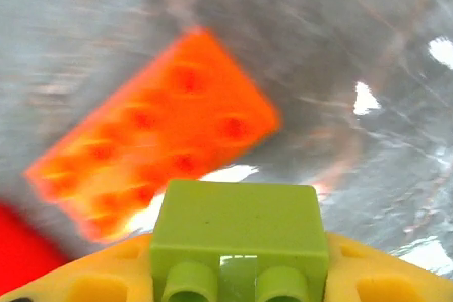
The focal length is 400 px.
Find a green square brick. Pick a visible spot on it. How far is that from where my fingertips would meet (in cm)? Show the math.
Where the fingertips would meet: at (244, 254), depth ≈ 9.3 cm
Green square brick: at (240, 250), depth ≈ 6.7 cm
Ahead = object depth - fingertip depth = 6.7 - 9.3 = -2.6 cm
Right of the fingertips ≈ -0.1 cm
Down from the fingertips ≈ -1.0 cm
Total distance = √(ahead² + right² + down²) = √((-2.6)² + (-0.1)² + (-1.0)²) = 2.8 cm
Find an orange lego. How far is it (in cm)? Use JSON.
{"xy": [190, 113], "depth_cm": 10.2}
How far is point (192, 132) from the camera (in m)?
0.104
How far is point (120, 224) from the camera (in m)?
0.114
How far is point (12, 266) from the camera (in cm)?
11.3
